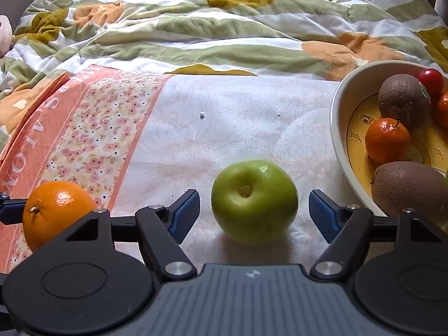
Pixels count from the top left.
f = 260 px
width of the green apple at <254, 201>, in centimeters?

about 5.1 centimeters

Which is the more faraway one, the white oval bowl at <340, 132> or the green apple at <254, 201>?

the white oval bowl

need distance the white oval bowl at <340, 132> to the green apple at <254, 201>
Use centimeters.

about 8.3 centimeters

